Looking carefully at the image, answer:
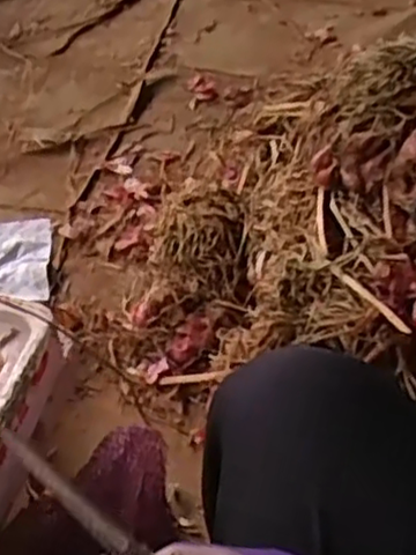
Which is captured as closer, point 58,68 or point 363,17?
point 58,68

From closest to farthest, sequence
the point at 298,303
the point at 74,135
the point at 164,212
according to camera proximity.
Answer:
1. the point at 298,303
2. the point at 164,212
3. the point at 74,135

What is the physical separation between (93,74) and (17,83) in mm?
140

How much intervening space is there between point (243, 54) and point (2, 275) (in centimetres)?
68.3

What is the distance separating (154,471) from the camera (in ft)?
1.635

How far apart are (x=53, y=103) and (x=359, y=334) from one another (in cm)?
74.2

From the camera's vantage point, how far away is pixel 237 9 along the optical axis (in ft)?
5.178

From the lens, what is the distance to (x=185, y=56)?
1.468 m

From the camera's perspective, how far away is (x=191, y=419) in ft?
3.024

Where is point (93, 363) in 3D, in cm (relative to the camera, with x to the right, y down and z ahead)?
(-14.4, 10.8, 95.5)

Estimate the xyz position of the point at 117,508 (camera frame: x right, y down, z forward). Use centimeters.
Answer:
(-5.8, 14.7, 48.5)

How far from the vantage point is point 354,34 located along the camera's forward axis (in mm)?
1582

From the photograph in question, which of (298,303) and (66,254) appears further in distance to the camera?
(66,254)

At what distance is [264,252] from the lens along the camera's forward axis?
969 millimetres

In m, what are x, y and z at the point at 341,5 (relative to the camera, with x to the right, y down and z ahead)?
(0.265, -0.551, 1.642)

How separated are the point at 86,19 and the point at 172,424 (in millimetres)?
934

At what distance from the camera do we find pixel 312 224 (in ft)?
3.084

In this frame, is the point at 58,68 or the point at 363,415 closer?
the point at 363,415

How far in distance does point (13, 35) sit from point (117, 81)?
0.808 feet

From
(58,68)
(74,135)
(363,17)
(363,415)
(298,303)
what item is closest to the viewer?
(363,415)

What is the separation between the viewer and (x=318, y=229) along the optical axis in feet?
3.029

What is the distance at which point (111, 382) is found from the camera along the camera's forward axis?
94.7 centimetres

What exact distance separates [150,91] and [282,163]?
38.6cm
